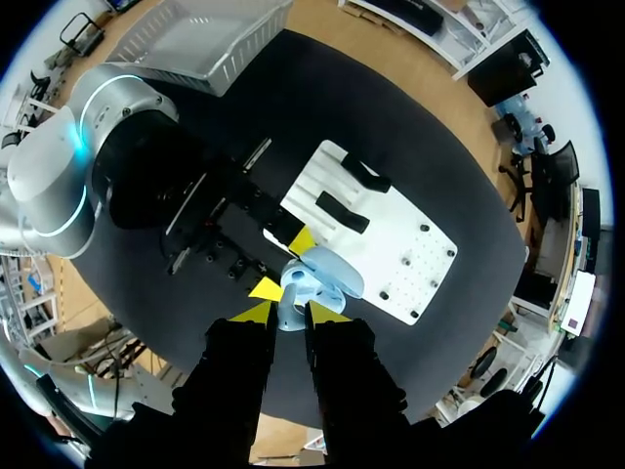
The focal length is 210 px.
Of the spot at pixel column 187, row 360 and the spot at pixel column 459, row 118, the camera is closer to the spot at pixel column 187, row 360.
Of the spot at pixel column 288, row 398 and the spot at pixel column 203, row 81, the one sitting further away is the spot at pixel column 288, row 398.
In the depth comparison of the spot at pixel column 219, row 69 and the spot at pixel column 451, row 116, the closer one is the spot at pixel column 219, row 69.
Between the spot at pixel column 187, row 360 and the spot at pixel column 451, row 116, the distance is 71 inches.
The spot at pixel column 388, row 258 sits 11 inches from the camera.
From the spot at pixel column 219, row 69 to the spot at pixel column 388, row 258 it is 14 inches.
